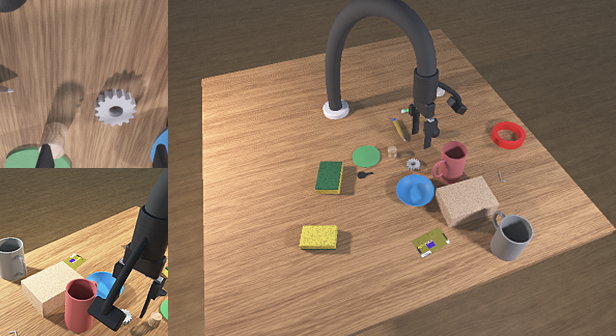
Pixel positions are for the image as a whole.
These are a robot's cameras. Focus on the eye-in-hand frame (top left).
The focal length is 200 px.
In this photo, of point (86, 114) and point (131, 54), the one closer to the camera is point (131, 54).
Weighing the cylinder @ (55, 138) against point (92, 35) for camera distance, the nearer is point (92, 35).
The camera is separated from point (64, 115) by 221 mm.
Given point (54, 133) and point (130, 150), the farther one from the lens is point (130, 150).
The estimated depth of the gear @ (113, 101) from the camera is 191 mm.
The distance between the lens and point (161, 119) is 218 mm.
